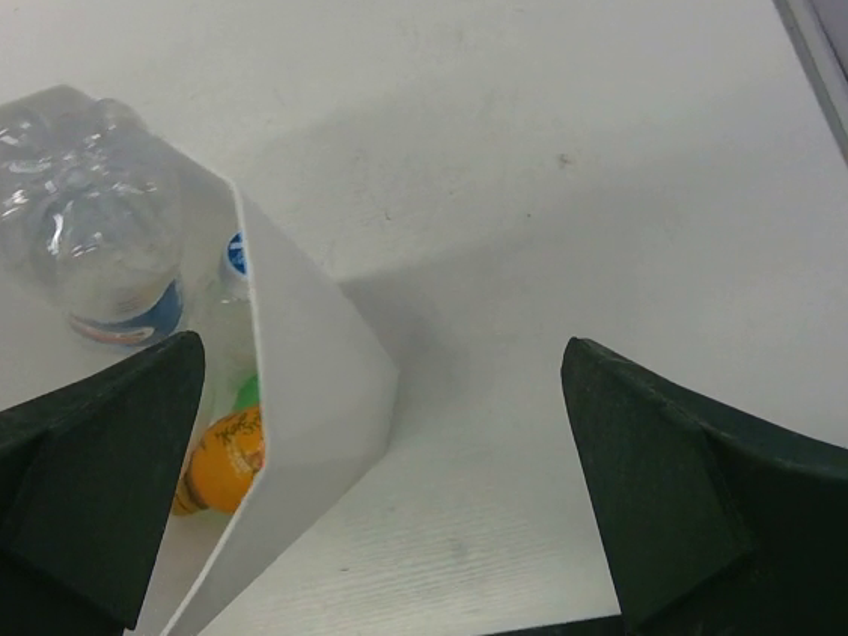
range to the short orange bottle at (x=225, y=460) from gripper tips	232 mm
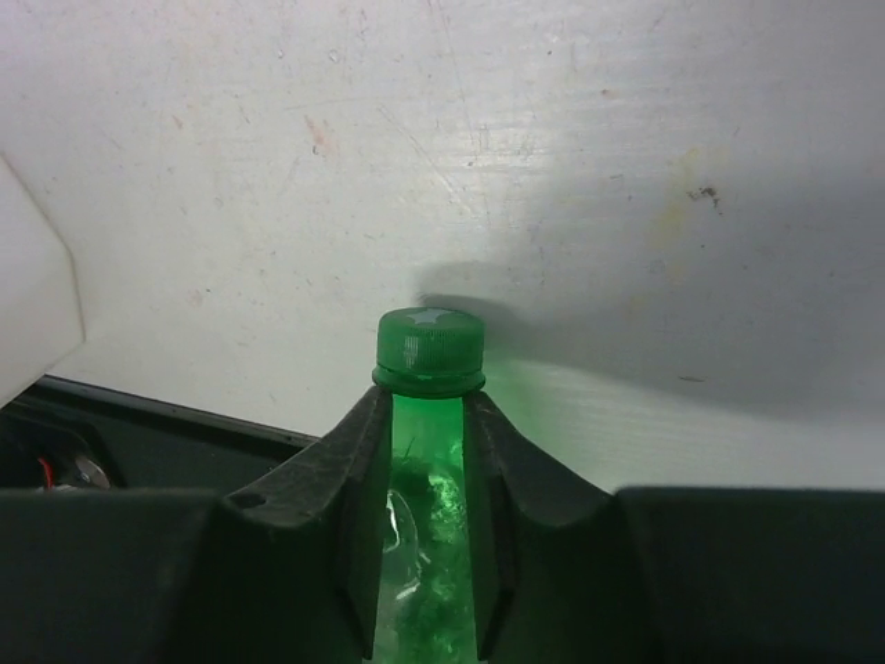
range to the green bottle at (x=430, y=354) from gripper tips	18 mm
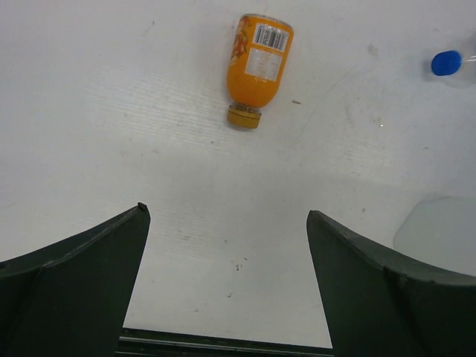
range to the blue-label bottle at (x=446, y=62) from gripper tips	393 mm
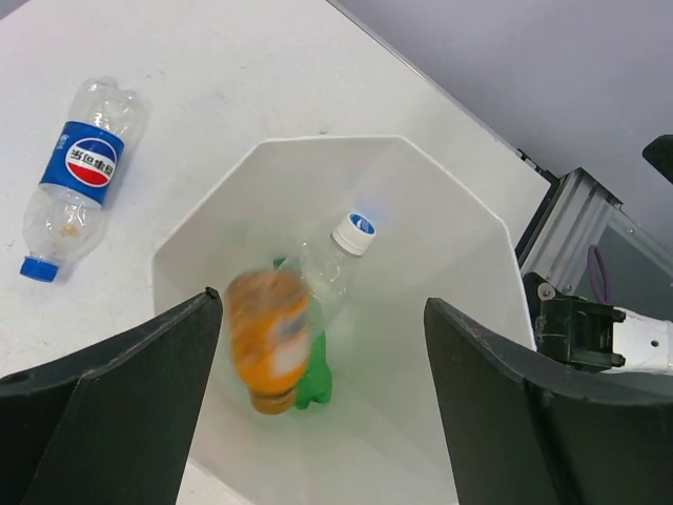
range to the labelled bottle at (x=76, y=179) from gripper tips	388 mm
